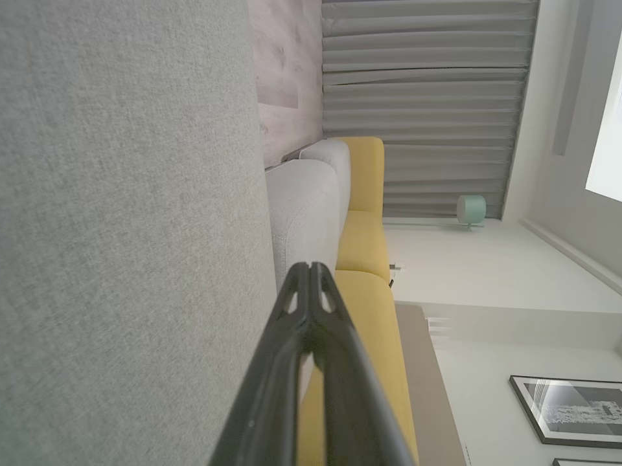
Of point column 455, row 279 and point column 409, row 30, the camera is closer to point column 455, row 279.
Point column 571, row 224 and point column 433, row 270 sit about 1.2m from each other.
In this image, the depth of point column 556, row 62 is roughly 2.5m.
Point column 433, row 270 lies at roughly 2.1m from the camera.
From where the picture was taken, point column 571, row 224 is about 2.3m away.
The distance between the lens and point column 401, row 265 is 2.1m.
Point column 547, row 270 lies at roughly 2.1m from the camera.
